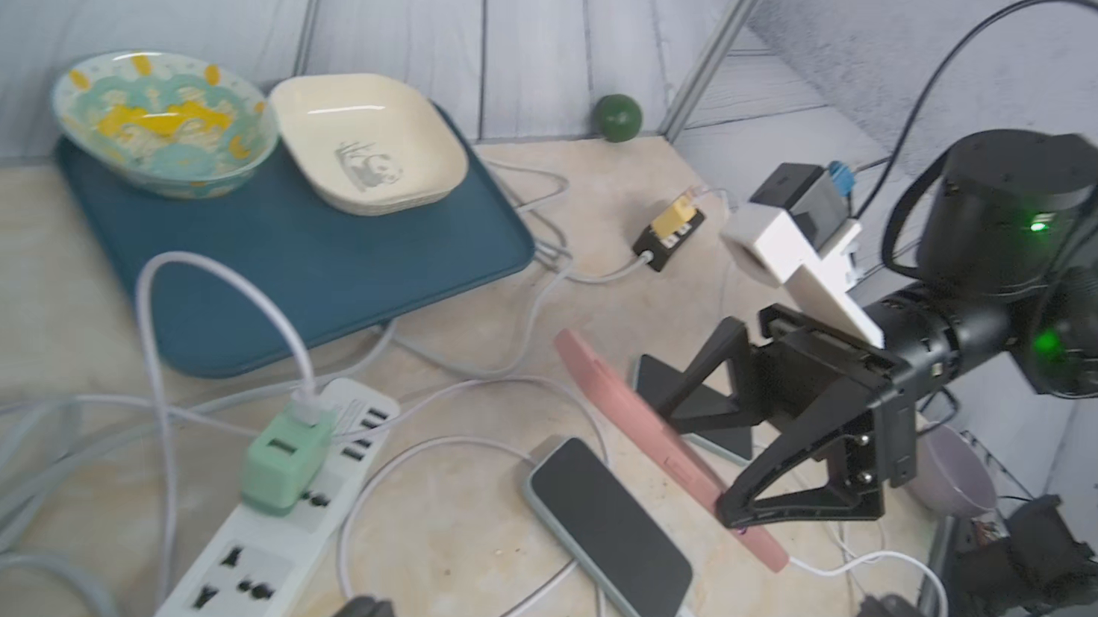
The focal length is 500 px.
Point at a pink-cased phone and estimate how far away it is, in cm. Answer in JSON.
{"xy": [601, 383], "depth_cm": 21.9}
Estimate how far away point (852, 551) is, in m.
0.509
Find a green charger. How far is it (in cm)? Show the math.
Location: (288, 452)
Opposite edges: (251, 505), (307, 425)
Span in the image = √((307 - 251)² + (505 - 425)²) = 98 px
Physical span ≈ 4.8 cm
Depth = focal length · physical span / span in the image = 500 · 4.8 / 98 = 24.5 cm
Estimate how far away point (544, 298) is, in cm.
50.7
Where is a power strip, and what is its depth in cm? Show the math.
Location: (223, 613)
Opposite edges: (241, 503), (322, 549)
Span in the image = √((322 - 241)² + (549 - 503)²) = 93 px
Physical span ≈ 4.7 cm
Depth = focal length · physical span / span in the image = 500 · 4.7 / 93 = 25.3 cm
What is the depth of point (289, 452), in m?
0.246
